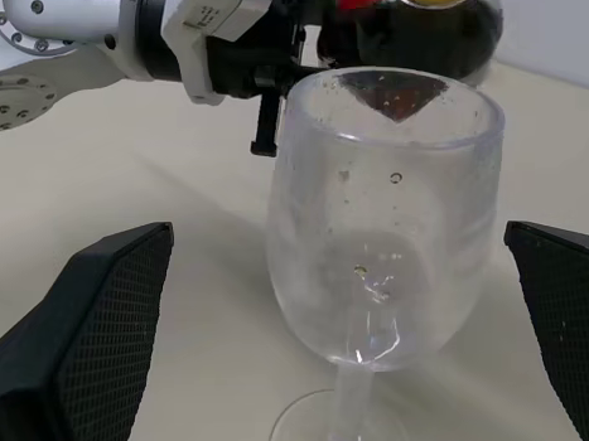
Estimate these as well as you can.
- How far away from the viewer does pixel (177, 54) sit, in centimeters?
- About 21.8 centimeters
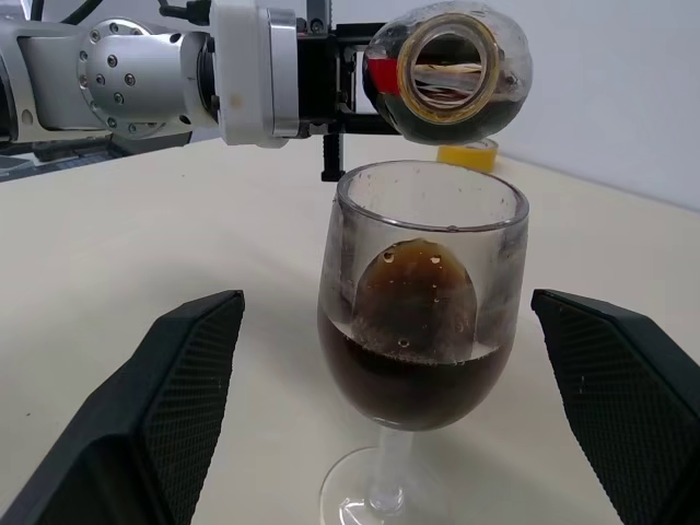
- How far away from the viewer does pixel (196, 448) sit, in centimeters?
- About 7.2 centimeters
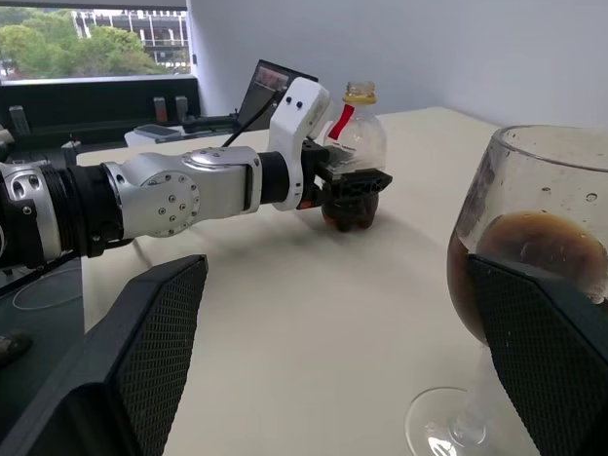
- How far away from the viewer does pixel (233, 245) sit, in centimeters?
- About 40.6 centimeters
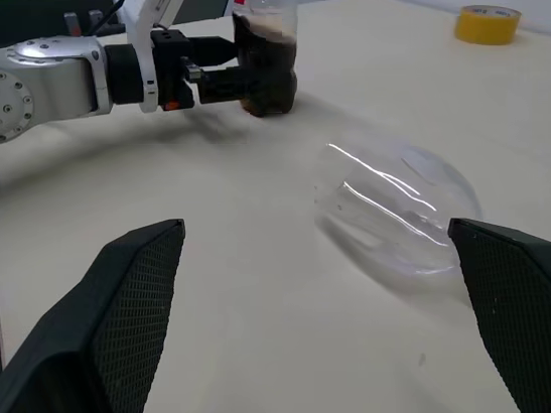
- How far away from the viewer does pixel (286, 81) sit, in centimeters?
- About 39.2 centimeters
